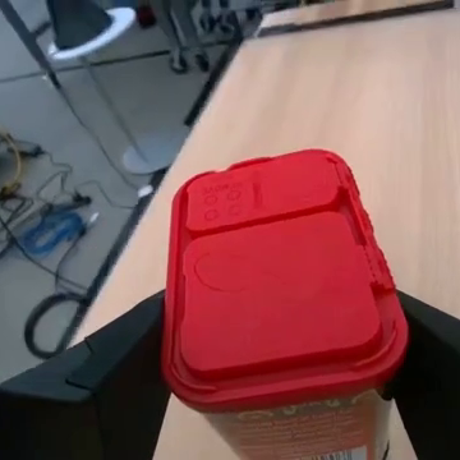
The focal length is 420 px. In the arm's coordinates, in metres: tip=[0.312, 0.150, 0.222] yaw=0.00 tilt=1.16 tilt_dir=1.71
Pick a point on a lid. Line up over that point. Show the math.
Lid: pixel (175, 358)
Spot straight below the gripper: (282, 305)
Gap right in the picture ≈ -0.018 m
Gap up in the picture ≈ -0.023 m
Picture right, in the arm's axes = (cos(yaw), sin(yaw)) = (cos(0.00), sin(0.00)) = (1.000, 0.000)
Picture up, in the arm's axes = (-sin(yaw), cos(yaw)) = (0.000, 1.000)
Move = gap right × picture right + gap up × picture up = -0.018 × (1.000, 0.000) + (-0.023) × (0.000, 1.000) = (-0.018, -0.023) m
Goal = tip + move = (0.312, 0.150) + (-0.018, -0.023) = (0.294, 0.127) m
Length of the move = √((-0.018)² + (-0.023)²) = 0.029 m
Lined up to begin with (within 0.02 m)? 0.029 ≥ 0.02, so no
